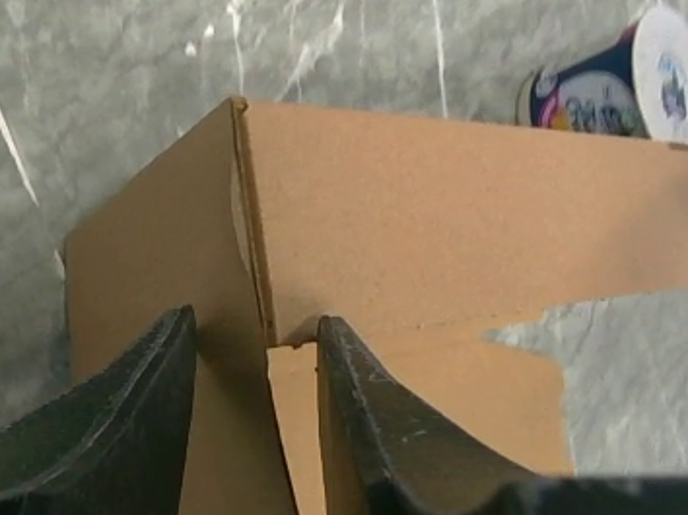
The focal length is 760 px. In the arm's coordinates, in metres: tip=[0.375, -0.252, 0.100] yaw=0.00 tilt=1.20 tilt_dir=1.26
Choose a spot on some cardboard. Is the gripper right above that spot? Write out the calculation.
Cardboard: at (424, 230)
Where the gripper would land: (254, 330)
Gap right in the image ~ 0.039 m
Gap up in the image ~ 0.025 m
Image right, in the arm's axes = (cos(yaw), sin(yaw)) = (cos(0.00), sin(0.00)) = (1.000, 0.000)
Image up, in the arm's axes = (-sin(yaw), cos(yaw)) = (0.000, 1.000)
Move = gap right * image right + gap up * image up = 0.039 * (1.000, 0.000) + 0.025 * (0.000, 1.000) = (0.039, 0.025) m
New position = tip + move = (0.375, -0.252) + (0.039, 0.025) = (0.414, -0.227) m
Distance to move = sqrt(0.039**2 + 0.025**2) = 0.046 m
Lined up (within 0.02 m)? 0.046 >= 0.02, so no
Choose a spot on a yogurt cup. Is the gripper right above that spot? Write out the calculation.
Yogurt cup: at (648, 88)
Where the gripper would land: (254, 330)
Gap right in the image ~ 0.203 m
Gap up in the image ~ 0.112 m
Image right, in the arm's axes = (cos(yaw), sin(yaw)) = (cos(0.00), sin(0.00)) = (1.000, 0.000)
Image up, in the arm's axes = (-sin(yaw), cos(yaw)) = (0.000, 1.000)
Move = gap right * image right + gap up * image up = 0.203 * (1.000, 0.000) + 0.112 * (0.000, 1.000) = (0.203, 0.112) m
New position = tip + move = (0.375, -0.252) + (0.203, 0.112) = (0.578, -0.140) m
Distance to move = sqrt(0.203**2 + 0.112**2) = 0.232 m
Lined up (within 0.02 m)? 0.232 >= 0.02, so no
